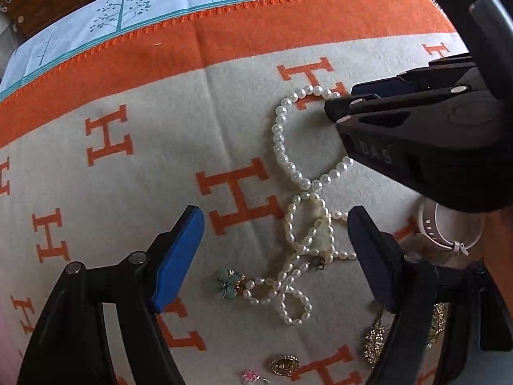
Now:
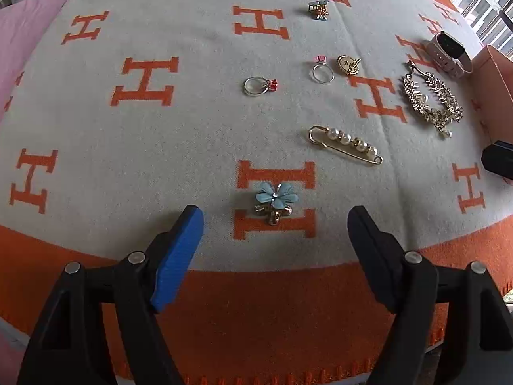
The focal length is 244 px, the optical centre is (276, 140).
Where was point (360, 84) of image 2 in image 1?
[304, 374]
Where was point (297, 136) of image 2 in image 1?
out of view
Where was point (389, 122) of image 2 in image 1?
out of view
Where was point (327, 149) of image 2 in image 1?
out of view
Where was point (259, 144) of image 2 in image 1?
out of view
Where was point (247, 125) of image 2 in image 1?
out of view
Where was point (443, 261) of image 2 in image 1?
out of view
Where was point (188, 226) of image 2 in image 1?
on the gripper
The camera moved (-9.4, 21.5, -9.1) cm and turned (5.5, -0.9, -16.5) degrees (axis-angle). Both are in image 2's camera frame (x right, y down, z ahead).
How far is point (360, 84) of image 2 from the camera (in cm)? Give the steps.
In image 1: (304, 374)
Lens distortion: too large to triangulate
Estimated depth ~ 18.3 cm
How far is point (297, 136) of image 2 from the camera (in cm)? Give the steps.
In image 1: out of view, so can't triangulate
Estimated depth ~ 15.2 cm
